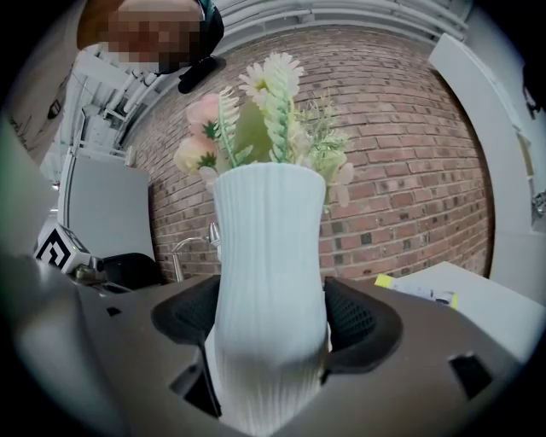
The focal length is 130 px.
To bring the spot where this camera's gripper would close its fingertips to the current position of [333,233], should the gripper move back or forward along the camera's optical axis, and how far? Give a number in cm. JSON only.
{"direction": "forward", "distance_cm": 33.0}

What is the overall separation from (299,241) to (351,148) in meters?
0.53

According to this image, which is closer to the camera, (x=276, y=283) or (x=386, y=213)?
(x=276, y=283)

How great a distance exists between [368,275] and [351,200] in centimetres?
29.2

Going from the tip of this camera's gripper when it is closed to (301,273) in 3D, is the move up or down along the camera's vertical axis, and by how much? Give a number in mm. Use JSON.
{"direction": "up", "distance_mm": 25}

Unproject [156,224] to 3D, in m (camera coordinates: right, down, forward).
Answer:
(-0.820, 0.051, 0.726)

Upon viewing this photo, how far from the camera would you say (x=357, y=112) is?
1.290ft

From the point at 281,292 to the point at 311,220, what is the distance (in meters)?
0.04

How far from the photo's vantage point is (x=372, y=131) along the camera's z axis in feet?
1.25

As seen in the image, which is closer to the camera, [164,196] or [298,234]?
[298,234]

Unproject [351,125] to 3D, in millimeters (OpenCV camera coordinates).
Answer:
(311, -367, 405)

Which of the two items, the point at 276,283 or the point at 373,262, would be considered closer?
the point at 276,283

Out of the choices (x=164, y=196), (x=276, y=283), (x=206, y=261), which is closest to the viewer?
(x=276, y=283)

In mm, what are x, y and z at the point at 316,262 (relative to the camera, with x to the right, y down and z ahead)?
(24, 25, 67)

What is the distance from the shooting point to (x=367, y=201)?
0.40 m

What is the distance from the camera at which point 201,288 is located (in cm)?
6.0

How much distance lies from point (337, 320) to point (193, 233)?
722 mm

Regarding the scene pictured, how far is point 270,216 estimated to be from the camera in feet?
0.19

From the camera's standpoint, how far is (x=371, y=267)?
1.298 ft

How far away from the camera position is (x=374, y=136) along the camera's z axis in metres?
0.38

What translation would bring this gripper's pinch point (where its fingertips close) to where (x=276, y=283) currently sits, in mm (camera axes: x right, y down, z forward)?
(9, -23, -52)

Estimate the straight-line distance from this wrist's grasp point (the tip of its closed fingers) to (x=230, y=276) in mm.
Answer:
54

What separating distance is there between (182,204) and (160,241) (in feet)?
1.17

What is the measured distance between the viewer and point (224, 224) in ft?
0.21

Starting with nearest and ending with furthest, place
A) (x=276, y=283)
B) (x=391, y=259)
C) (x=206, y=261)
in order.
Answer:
(x=276, y=283) → (x=391, y=259) → (x=206, y=261)

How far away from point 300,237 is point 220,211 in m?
0.04

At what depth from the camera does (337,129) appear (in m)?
0.42
